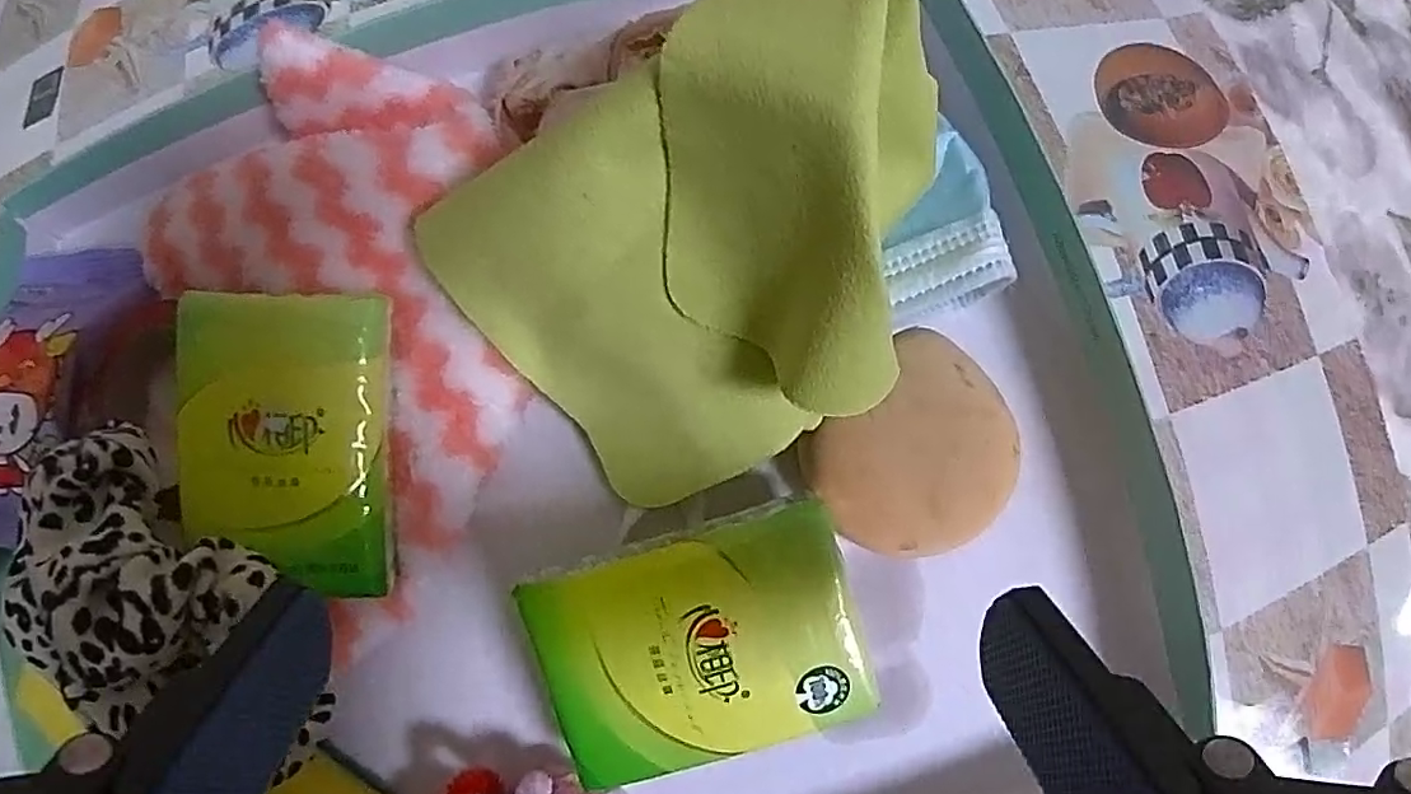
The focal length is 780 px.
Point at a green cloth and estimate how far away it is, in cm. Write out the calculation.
Location: (723, 213)
Edge pixels: (628, 71), (884, 398)
Span in the image = sqrt((884 - 628)**2 + (398 - 71)**2) = 415 px
Physical span ~ 7.0 cm
Depth = focal length * physical span / span in the image = 780 * 7.0 / 415 = 13.2 cm
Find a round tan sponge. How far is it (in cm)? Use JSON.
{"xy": [916, 440], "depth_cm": 16.0}
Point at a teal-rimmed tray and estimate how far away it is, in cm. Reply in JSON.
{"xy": [1083, 280], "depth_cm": 15.9}
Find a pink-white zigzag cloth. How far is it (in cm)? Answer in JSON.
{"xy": [368, 224], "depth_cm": 17.0}
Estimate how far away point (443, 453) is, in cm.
16.5
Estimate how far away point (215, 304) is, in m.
0.143
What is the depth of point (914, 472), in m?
0.159
